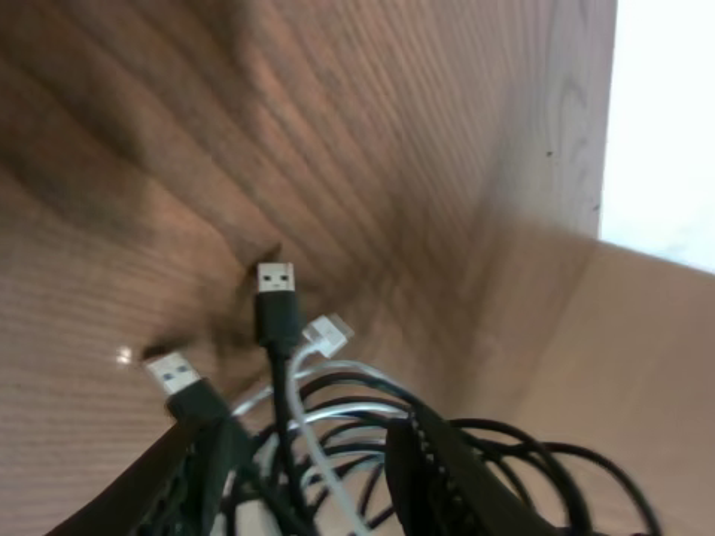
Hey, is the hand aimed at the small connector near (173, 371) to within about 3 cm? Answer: no
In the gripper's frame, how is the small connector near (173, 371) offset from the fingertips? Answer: left 4.1 cm; down 2.2 cm; forward 4.9 cm
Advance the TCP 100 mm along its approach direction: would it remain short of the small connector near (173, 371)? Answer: no
